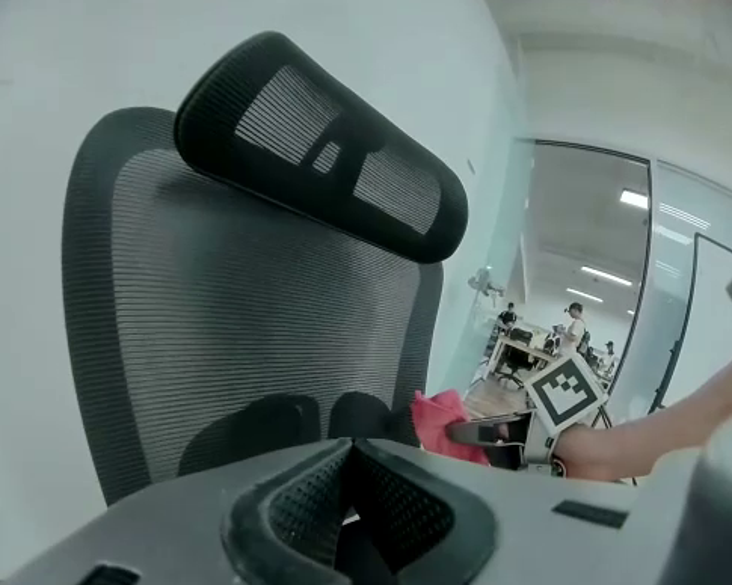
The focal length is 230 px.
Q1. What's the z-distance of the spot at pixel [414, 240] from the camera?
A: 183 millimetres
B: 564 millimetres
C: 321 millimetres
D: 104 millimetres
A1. C

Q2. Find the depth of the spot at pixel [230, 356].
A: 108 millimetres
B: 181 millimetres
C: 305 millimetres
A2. B

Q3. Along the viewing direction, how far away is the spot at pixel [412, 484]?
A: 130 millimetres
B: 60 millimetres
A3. B

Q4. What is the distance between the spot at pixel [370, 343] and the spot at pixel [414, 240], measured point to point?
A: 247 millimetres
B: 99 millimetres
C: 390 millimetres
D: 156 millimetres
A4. D

